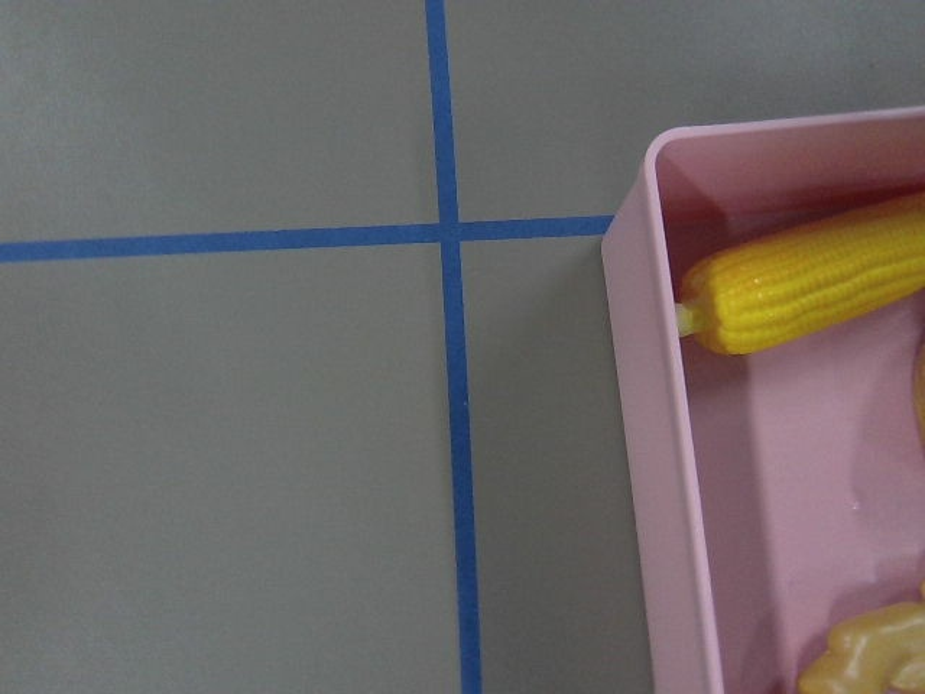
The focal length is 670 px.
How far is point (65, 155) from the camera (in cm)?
34.2
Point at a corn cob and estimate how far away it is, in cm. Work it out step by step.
Position in the image: (785, 285)
Opposite edges: (790, 229), (823, 328)
Apparent size = √((823 − 790)² + (328 − 229)²) = 104 px
True size ≈ 4.9 cm
Distance = focal length × true size ÷ apparent size = 670 × 4.9 ÷ 104 = 31.6 cm
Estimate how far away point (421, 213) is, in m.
0.35
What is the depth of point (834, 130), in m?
0.26
